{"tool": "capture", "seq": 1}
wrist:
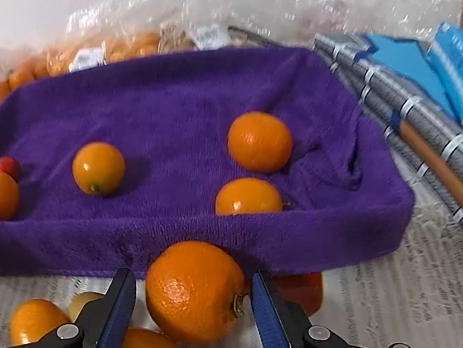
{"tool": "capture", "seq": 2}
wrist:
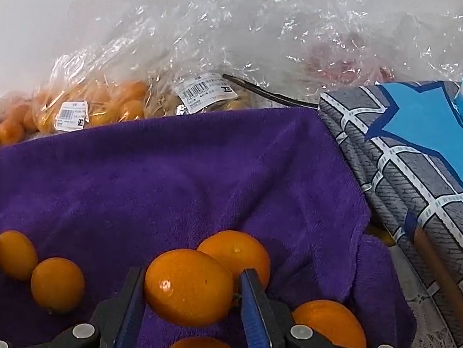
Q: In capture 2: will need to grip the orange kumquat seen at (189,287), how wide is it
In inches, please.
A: Maybe 1.3 inches.
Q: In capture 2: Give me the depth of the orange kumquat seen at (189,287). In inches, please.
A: Approximately 3.9 inches.
